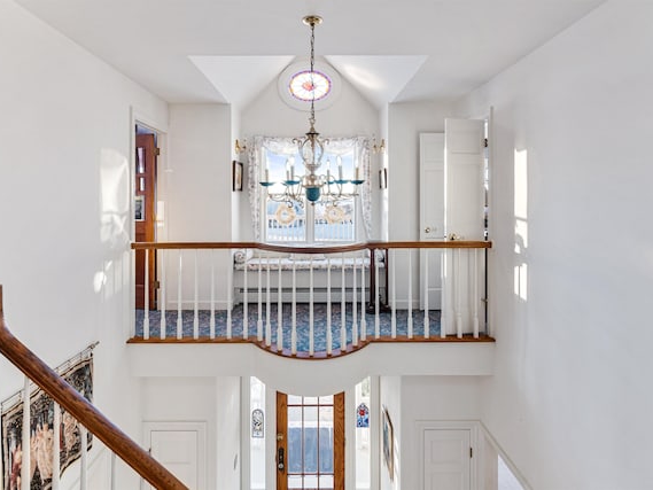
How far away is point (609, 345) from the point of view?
7.71ft

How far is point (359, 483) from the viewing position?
222 inches

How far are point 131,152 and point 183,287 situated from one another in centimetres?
177

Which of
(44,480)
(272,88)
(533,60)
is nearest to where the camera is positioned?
(44,480)

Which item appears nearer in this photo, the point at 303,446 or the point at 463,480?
the point at 463,480

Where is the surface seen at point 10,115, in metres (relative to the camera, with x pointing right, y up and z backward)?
(-1.63, 0.67, -2.21)

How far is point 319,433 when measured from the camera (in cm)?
563

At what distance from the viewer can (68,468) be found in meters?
2.87

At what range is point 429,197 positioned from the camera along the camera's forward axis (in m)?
5.03

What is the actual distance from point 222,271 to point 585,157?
366cm

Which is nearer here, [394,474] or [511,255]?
[511,255]

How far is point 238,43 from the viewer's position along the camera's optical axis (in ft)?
9.71

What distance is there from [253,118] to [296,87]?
69 centimetres

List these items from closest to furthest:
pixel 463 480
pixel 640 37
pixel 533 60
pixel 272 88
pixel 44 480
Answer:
pixel 640 37, pixel 44 480, pixel 533 60, pixel 463 480, pixel 272 88

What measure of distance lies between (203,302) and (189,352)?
4.08ft

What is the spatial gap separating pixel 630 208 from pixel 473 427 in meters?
2.95

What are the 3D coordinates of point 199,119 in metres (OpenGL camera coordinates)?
(-1.43, 1.40, -4.85)

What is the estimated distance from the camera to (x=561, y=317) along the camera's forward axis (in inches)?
110

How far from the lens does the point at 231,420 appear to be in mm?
4901

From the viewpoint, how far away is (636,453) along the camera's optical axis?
2168mm

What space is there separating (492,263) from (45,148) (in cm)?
347

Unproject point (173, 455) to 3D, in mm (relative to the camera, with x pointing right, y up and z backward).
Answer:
(-1494, -2053, -4229)

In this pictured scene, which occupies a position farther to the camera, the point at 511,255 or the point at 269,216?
the point at 269,216
